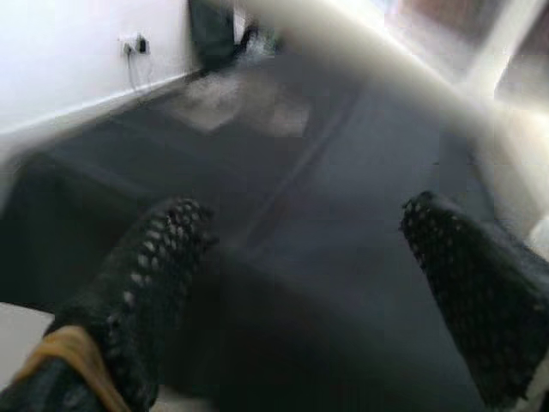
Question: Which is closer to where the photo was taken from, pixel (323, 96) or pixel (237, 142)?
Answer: Pretty sure it's pixel (237, 142).

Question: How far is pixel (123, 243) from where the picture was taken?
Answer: It's roughly 0.071 metres from the lens.

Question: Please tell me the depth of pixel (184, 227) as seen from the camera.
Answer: I'd say 0.085 metres.

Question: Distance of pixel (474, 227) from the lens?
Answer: Estimated at 0.073 metres.

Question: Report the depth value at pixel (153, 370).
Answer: Pixel (153, 370) sits about 0.065 metres away.

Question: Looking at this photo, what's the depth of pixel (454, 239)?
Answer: Pixel (454, 239) sits about 0.076 metres away.

